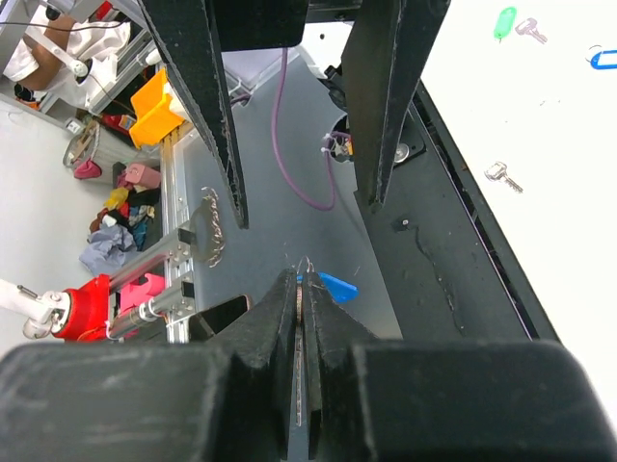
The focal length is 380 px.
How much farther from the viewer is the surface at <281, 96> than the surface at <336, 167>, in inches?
5.5

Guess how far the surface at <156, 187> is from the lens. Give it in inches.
102.6

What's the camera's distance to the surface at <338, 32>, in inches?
17.5

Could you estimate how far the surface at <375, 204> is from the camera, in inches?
6.1

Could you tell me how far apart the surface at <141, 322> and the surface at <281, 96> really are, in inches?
21.3

